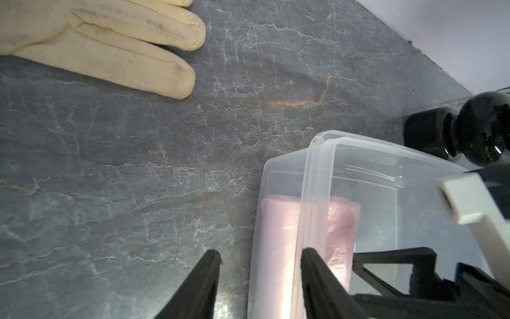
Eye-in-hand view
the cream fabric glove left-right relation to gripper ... Left
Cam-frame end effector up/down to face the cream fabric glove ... Up
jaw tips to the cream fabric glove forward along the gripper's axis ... 83 mm
